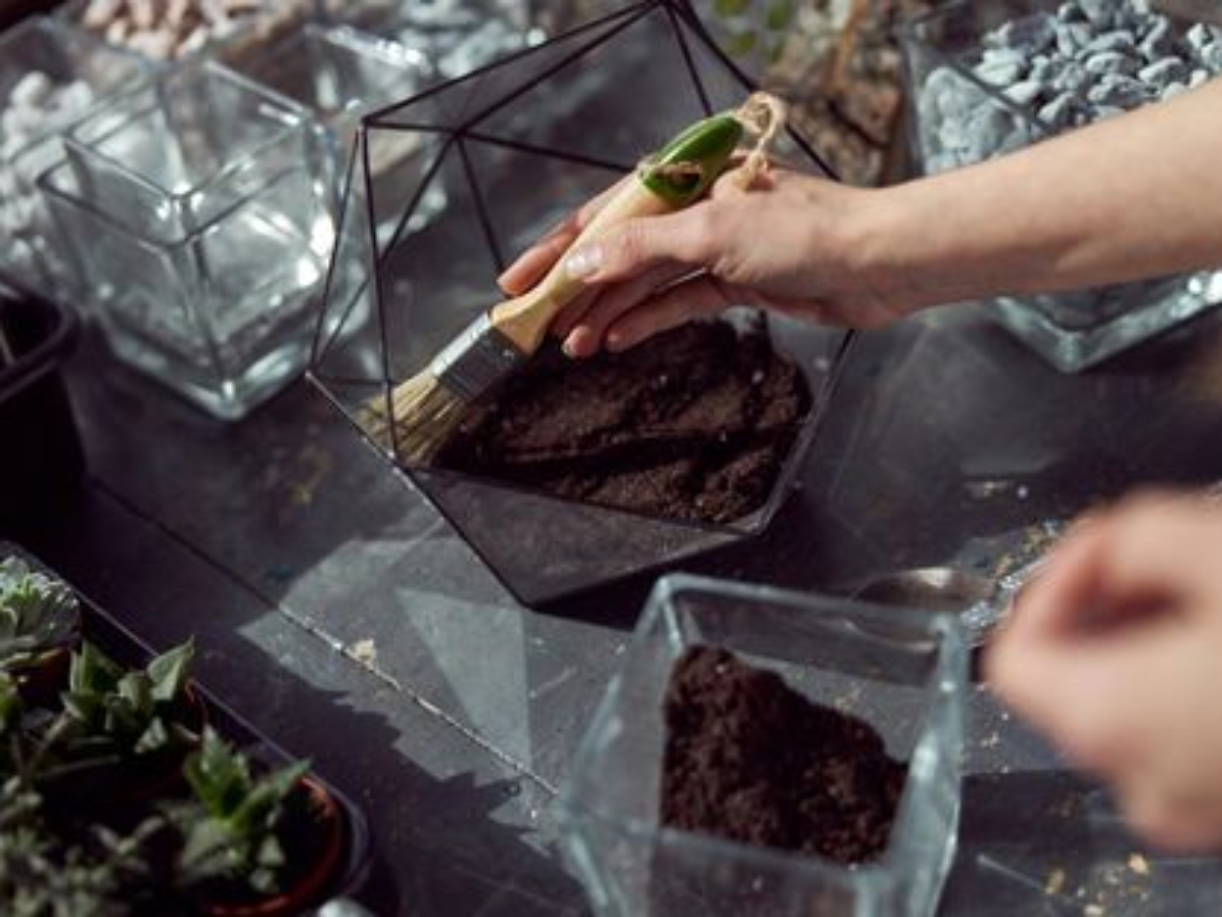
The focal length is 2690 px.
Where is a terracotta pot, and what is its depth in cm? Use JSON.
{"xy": [304, 877], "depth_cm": 87.9}
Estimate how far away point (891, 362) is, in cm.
108.6
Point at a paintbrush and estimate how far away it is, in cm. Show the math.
Location: (547, 298)
Endpoints: (386, 445), (759, 95)
Size in pixels = sqrt((759 - 386)^2 + (445 - 95)^2) = 511 px
Actual size ≈ 18.6 cm
Depth = focal length * actual size / size in pixels = 2690 * 18.6 / 511 = 97.9 cm
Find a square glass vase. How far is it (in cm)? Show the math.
Location: (201, 230)
Endpoints: (171, 72), (239, 415)
Size in pixels = sqrt((239 - 171)^2 + (415 - 72)^2) = 350 px
Actual size ≈ 14.4 cm
Depth = focal length * actual size / size in pixels = 2690 * 14.4 / 350 = 110.7 cm
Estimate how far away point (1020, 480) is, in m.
1.03
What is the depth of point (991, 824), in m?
0.92
